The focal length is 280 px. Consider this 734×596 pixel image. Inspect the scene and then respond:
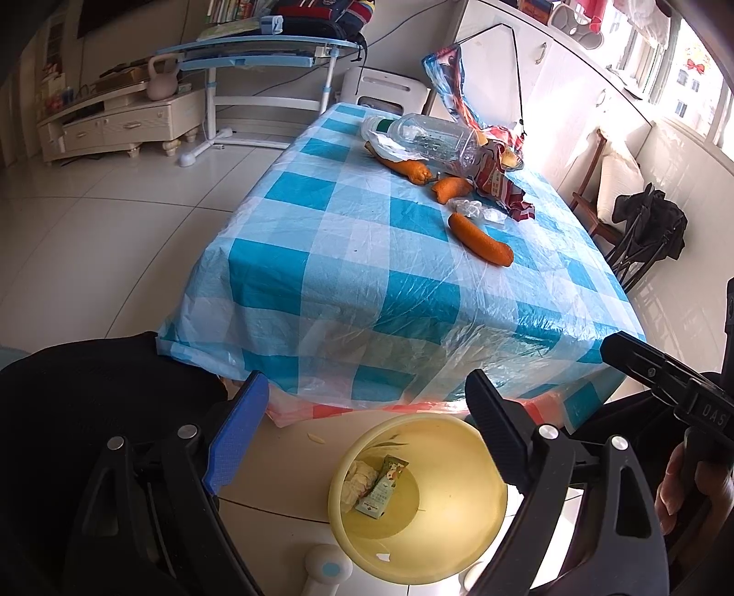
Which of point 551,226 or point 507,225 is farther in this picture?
point 551,226

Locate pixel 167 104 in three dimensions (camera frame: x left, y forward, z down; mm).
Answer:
(893, 807, -871)

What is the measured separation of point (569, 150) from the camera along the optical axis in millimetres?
978

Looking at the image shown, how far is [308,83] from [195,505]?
4.942 ft

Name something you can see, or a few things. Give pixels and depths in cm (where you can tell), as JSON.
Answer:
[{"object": "yellow bin", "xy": [464, 463], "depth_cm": 33.7}, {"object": "table", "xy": [321, 257], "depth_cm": 18.6}, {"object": "clear plastic scrap", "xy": [475, 210]}, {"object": "small green carton", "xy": [384, 488], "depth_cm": 40.2}, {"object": "crumpled tissue", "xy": [359, 482], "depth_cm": 40.2}]

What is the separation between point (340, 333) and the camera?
214 millimetres

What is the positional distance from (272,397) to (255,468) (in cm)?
25.8

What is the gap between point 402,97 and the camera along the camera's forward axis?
94.9 centimetres

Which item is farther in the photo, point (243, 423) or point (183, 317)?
point (183, 317)

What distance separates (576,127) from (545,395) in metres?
1.326

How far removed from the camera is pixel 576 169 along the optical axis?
1.040 meters

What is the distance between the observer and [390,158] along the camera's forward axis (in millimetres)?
296

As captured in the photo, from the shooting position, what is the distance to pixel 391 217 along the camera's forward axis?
24.1cm

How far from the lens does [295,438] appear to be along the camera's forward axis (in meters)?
0.474

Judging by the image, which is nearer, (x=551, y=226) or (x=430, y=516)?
(x=551, y=226)

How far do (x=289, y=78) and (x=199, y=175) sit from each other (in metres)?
0.656

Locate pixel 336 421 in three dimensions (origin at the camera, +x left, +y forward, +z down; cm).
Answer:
(5.8, 51.4, 24.1)

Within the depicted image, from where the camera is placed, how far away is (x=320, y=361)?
24.4 centimetres
